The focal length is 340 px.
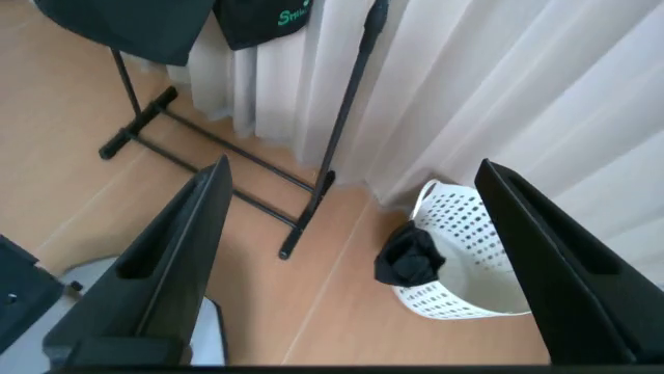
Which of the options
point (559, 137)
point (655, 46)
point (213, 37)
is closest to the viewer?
point (655, 46)

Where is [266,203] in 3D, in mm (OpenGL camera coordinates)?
(-240, -54, -1283)

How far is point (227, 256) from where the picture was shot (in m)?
1.160

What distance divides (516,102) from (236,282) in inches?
38.37

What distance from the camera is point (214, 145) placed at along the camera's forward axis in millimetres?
1352

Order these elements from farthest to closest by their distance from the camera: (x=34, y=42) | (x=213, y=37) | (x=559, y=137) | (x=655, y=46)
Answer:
(x=34, y=42) > (x=213, y=37) > (x=559, y=137) > (x=655, y=46)

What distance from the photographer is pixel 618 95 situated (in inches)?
25.25

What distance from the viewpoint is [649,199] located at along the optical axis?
76.7 cm

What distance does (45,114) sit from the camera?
1.281 m

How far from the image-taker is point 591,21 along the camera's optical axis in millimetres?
575

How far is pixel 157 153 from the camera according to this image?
4.229 feet

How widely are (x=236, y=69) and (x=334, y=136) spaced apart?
43.1cm

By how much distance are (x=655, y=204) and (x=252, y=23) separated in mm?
1036

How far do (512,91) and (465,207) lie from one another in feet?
1.670

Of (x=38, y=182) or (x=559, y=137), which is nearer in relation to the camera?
(x=559, y=137)

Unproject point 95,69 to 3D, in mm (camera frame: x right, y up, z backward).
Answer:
(-1004, 518, -1424)

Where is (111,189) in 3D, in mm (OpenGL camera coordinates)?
(-780, -1, -1191)

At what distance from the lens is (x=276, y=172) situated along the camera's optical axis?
133.9 cm

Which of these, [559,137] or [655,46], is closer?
[655,46]

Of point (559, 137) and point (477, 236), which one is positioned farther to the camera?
point (477, 236)

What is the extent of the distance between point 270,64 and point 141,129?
656mm

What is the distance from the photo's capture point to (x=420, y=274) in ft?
3.039

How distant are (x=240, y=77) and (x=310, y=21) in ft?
1.044
